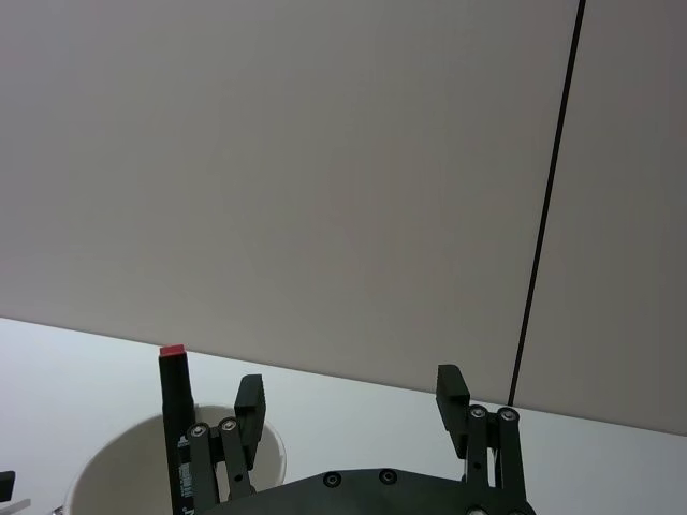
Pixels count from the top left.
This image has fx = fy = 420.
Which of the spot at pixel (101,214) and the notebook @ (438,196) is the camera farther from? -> not visible
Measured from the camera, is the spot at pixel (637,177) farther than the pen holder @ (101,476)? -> yes
